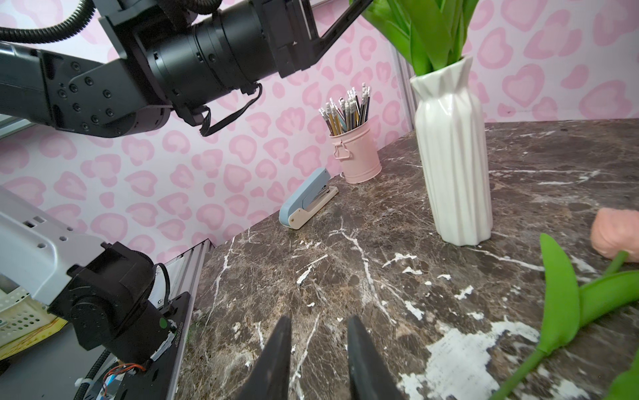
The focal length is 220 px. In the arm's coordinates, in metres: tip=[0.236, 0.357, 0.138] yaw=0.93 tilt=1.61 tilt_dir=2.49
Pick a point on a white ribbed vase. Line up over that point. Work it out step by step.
White ribbed vase: at (449, 115)
Going straight down, the gripper lands: below the picture
Error right in the picture: about 0.134 m
Error up in the picture: about 0.147 m
Picture right, in the arm's axes = (cos(yaw), sin(yaw)) = (cos(0.93), sin(0.93)) = (0.598, 0.802)
Picture up, in the arm's axes = (-sin(yaw), cos(yaw)) = (-0.802, 0.598)
Move = error right * picture right + error up * picture up = 0.134 * (0.598, 0.802) + 0.147 * (-0.802, 0.598) = (-0.038, 0.195) m
Target = tip + move = (0.236, 0.357) + (-0.038, 0.195) = (0.198, 0.552) m
Distance to move = sqrt((-0.038)^2 + 0.195^2) = 0.199 m
Lined up before the move (within 0.02 m)? 0.199 >= 0.02, so no
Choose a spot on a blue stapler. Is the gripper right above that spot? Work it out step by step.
Blue stapler: at (314, 193)
Going straight down, the gripper lands: below the picture
Error right in the picture: about -0.050 m
Error up in the picture: about 0.378 m
Picture right, in the arm's axes = (cos(yaw), sin(yaw)) = (cos(0.93), sin(0.93)) = (0.598, 0.802)
Picture up, in the arm's axes = (-sin(yaw), cos(yaw)) = (-0.802, 0.598)
Move = error right * picture right + error up * picture up = -0.050 * (0.598, 0.802) + 0.378 * (-0.802, 0.598) = (-0.333, 0.186) m
Target = tip + move = (0.236, 0.357) + (-0.333, 0.186) = (-0.097, 0.543) m
Distance to move = sqrt((-0.333)^2 + 0.186^2) = 0.381 m
Lined up (within 0.02 m)? 0.381 >= 0.02, so no
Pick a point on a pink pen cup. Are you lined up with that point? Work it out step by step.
Pink pen cup: at (356, 149)
Going straight down, the gripper lands: below the picture
Error right in the picture: about 0.066 m
Error up in the picture: about 0.421 m
Picture right, in the arm's axes = (cos(yaw), sin(yaw)) = (cos(0.93), sin(0.93)) = (0.598, 0.802)
Picture up, in the arm's axes = (-sin(yaw), cos(yaw)) = (-0.802, 0.598)
Move = error right * picture right + error up * picture up = 0.066 * (0.598, 0.802) + 0.421 * (-0.802, 0.598) = (-0.298, 0.305) m
Target = tip + move = (0.236, 0.357) + (-0.298, 0.305) = (-0.062, 0.662) m
Distance to move = sqrt((-0.298)^2 + 0.305^2) = 0.426 m
Lined up (within 0.02 m)? 0.426 >= 0.02, so no
